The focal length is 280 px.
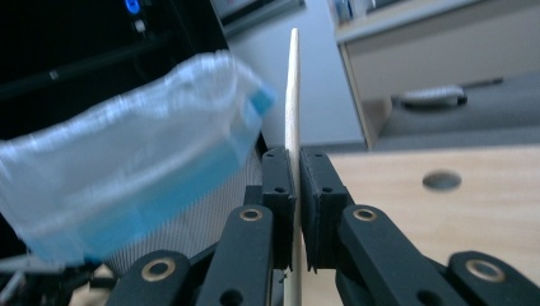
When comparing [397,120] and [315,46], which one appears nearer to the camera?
[315,46]

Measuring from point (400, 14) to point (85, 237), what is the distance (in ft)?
4.69

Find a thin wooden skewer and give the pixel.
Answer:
(293, 96)

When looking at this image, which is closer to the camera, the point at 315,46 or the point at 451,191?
the point at 451,191

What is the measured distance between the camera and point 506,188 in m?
0.35

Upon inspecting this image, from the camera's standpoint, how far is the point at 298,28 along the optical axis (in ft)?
4.95

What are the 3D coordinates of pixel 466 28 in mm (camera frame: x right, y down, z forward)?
(822, -516, 1144)

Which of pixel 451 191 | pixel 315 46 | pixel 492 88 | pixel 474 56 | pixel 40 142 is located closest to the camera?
pixel 40 142

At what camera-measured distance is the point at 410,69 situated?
134.1 cm

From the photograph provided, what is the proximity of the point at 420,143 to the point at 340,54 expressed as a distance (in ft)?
2.18

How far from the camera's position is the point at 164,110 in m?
0.18

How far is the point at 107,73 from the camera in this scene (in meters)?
1.30

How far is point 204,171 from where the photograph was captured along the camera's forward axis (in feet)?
0.66

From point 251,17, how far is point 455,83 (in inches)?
43.81

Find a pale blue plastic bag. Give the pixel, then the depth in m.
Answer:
(127, 191), 0.183 m

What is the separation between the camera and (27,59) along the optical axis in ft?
3.52

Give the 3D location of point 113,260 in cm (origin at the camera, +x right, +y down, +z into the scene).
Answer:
(-13.9, 9.7, 24.6)

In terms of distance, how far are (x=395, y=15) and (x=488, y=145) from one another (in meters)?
0.75

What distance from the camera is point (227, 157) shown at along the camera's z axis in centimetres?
20.9
